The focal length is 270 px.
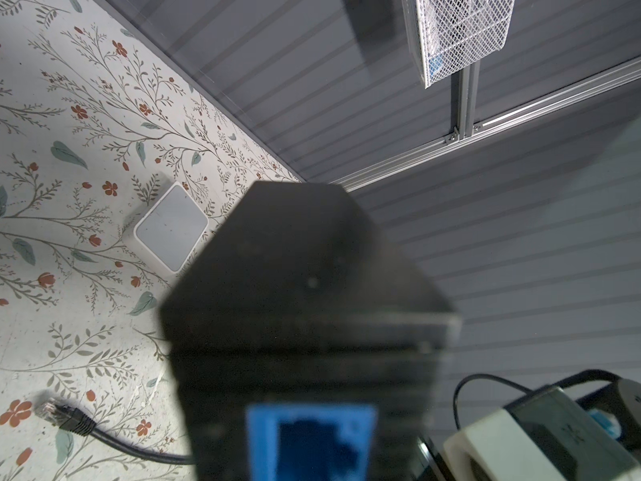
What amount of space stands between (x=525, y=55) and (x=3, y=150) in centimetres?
84.4

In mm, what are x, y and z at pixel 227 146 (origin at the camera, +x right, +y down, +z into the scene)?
(-180, -169, 505)

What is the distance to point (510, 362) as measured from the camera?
2.176 feet

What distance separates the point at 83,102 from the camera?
0.28 m

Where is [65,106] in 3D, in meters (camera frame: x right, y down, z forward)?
(-0.266, -0.131, 0.257)

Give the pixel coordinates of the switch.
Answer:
(306, 292)

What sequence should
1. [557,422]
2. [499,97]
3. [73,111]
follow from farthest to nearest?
[499,97], [73,111], [557,422]

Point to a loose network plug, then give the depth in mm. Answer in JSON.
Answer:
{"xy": [53, 412], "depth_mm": 190}

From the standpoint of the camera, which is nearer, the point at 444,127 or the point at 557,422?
the point at 557,422

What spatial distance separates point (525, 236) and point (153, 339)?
80.7 cm

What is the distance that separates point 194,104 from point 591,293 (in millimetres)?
878

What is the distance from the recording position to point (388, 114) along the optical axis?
682 millimetres

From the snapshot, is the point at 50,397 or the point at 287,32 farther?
the point at 287,32

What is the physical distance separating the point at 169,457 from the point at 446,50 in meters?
0.58

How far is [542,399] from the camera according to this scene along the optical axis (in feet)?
0.36

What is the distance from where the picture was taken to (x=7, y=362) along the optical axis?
0.586 feet

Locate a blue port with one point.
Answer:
[312, 441]

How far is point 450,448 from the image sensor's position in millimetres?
128

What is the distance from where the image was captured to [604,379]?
16.3 centimetres

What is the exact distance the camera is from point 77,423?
199mm
